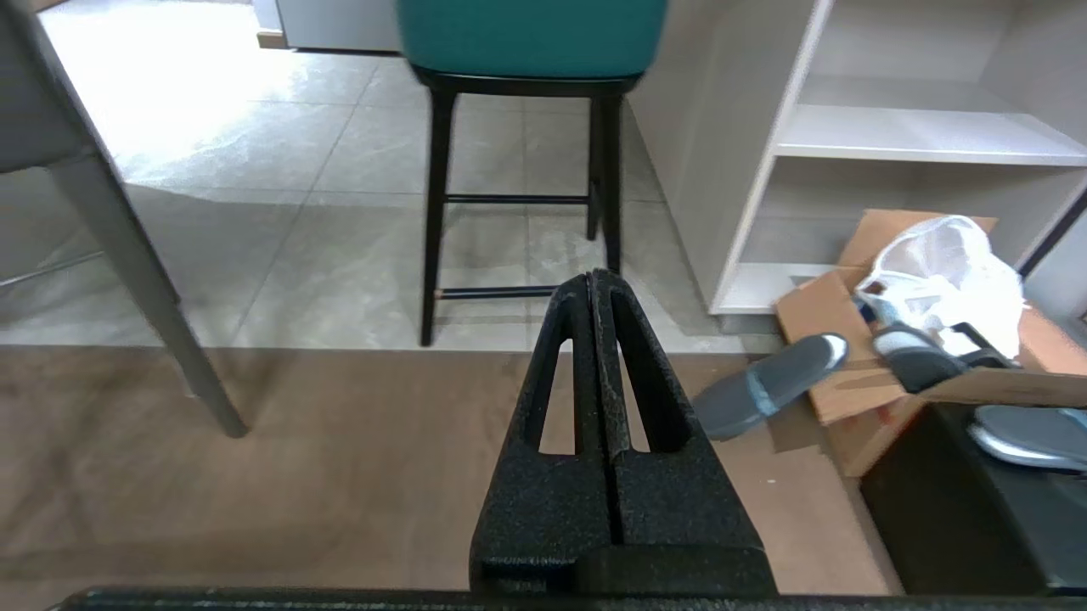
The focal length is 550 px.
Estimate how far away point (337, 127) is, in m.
1.859
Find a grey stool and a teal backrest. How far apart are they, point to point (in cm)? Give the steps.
Grey stool: pixel (51, 141), depth ~ 58.1 cm
Teal backrest: pixel (549, 39), depth ~ 74.7 cm
Offset in the image plane ~ 56.1 cm
Depth offset = 74.7 - 58.1 = 16.6 cm
Straight-line distance = sqrt(offset in the image plane**2 + depth offset**2) = sqrt(56.1**2 + 16.6**2) = 58.5 cm
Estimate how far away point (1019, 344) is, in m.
0.931
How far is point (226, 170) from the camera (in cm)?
161.3
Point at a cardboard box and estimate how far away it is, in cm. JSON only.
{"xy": [866, 408], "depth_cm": 85.2}
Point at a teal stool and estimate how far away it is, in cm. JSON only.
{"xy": [492, 47], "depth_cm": 75.1}
